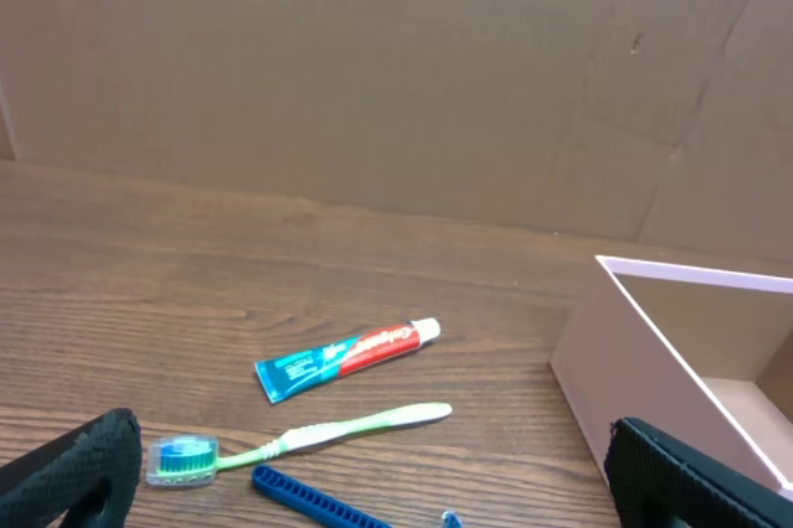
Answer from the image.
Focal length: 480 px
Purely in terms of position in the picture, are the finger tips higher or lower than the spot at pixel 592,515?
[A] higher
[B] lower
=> A
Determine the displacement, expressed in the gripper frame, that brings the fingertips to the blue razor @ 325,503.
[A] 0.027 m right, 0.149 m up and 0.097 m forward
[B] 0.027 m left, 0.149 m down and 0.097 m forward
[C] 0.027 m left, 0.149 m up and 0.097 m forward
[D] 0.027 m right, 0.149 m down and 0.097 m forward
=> B
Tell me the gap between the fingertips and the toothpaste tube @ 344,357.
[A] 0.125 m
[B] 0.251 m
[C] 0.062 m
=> B
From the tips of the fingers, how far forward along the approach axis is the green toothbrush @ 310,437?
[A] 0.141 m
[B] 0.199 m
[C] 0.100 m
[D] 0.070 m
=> A
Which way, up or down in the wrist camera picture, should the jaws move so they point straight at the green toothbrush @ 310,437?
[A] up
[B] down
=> B
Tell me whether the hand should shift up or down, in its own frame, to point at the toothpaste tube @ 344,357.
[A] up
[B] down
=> B
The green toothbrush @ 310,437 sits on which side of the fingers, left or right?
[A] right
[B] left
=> B
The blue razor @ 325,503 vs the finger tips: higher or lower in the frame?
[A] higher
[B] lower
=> B
